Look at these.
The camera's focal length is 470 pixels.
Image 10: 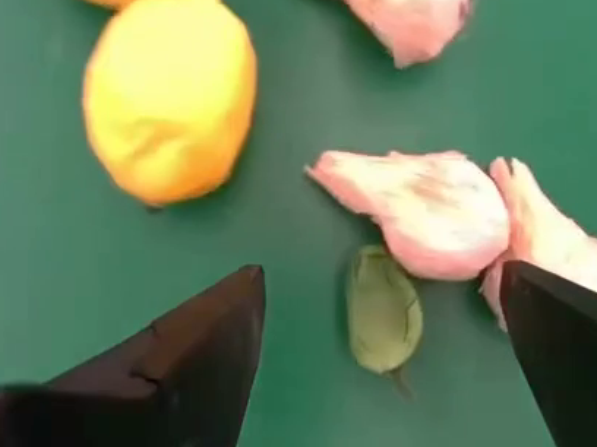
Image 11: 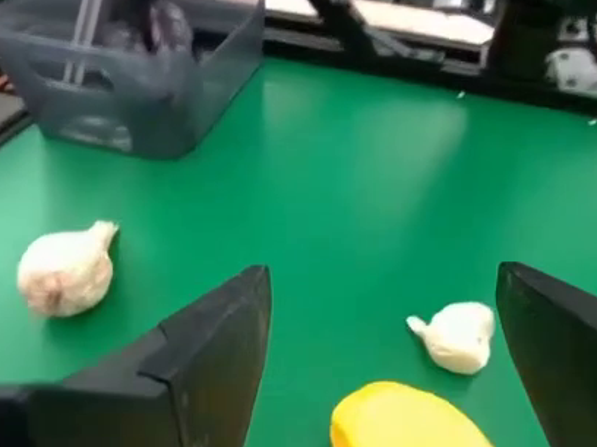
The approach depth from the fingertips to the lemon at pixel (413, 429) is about 36 millimeters.
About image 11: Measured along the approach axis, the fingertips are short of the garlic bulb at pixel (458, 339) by 94 millimeters.
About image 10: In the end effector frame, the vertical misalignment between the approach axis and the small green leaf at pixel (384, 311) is 38 millimeters down.
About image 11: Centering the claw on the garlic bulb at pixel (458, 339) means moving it 52 millimeters right and 82 millimeters down.
